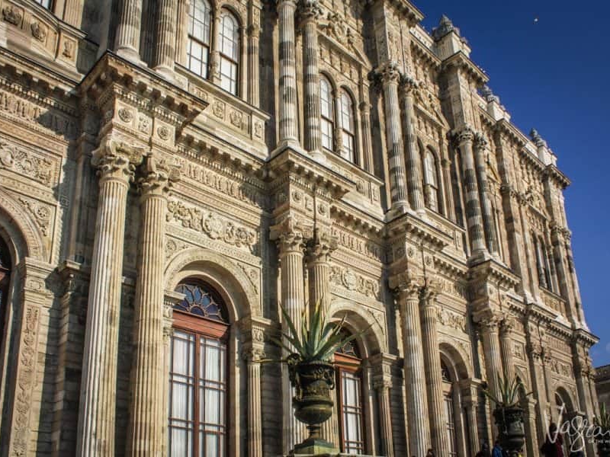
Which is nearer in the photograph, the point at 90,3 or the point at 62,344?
the point at 62,344

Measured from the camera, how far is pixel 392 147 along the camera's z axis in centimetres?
2129

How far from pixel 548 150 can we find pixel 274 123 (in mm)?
22249

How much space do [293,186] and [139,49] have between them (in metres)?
4.62

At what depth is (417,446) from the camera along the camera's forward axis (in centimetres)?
1691

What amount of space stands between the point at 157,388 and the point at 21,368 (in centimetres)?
222

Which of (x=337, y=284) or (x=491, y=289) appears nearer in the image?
(x=337, y=284)

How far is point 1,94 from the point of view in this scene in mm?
12097

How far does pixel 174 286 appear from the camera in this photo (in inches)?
541

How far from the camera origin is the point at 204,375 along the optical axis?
45.7 ft

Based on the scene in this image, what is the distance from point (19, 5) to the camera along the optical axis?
12.9m

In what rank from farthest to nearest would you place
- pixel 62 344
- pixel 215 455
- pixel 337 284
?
pixel 337 284, pixel 215 455, pixel 62 344

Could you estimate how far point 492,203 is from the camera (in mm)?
27032

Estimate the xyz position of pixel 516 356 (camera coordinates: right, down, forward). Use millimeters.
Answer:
(7565, 4567, 24283)

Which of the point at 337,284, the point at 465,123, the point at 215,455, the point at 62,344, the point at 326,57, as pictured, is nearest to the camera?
the point at 62,344

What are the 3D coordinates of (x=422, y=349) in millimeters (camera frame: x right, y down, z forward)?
(3251, 3357, 18714)

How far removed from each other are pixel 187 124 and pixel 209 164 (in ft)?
3.88

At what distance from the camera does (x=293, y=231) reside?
15.6 m

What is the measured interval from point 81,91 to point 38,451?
6605mm

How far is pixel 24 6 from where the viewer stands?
12.9 metres

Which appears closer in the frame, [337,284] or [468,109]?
[337,284]

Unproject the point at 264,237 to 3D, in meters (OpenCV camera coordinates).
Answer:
(-0.94, 0.21, 15.90)

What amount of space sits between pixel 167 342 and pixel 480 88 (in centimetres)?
2209
